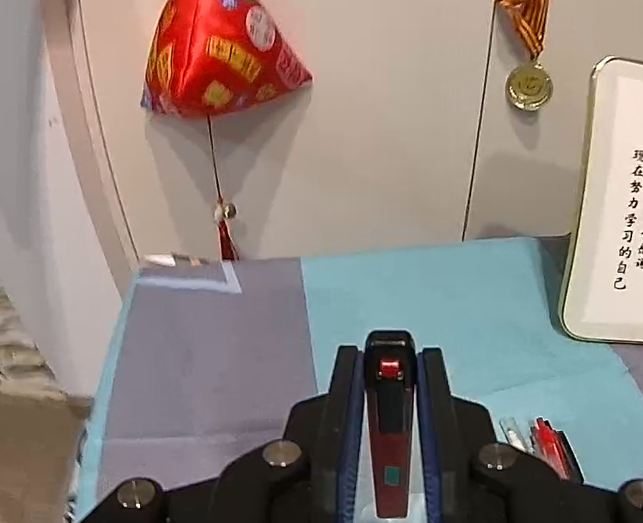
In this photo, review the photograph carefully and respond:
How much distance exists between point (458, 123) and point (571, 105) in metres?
0.18

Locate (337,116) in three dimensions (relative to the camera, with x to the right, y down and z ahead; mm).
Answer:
(18, -188, 602)

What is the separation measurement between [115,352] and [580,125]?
665 millimetres

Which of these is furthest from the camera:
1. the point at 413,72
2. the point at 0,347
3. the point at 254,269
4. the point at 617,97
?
the point at 0,347

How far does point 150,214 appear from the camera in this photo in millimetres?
687

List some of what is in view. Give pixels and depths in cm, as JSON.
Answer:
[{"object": "dark red utility knife", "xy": [391, 435], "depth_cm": 12.7}]

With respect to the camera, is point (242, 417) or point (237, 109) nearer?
point (242, 417)

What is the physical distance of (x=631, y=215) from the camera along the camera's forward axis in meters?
0.33

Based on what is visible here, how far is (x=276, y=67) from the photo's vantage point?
49.1 cm

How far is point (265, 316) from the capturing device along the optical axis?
416mm

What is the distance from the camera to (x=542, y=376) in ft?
1.13

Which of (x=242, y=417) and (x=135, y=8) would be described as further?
(x=135, y=8)

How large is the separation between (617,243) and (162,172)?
571 millimetres

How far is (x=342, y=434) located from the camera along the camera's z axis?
8.9cm

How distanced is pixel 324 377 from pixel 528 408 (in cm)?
15.8

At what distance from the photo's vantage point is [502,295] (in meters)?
0.42

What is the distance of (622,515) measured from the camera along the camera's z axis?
0.06 m

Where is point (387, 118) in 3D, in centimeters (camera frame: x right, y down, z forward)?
(8.4, -18.8, 60.6)
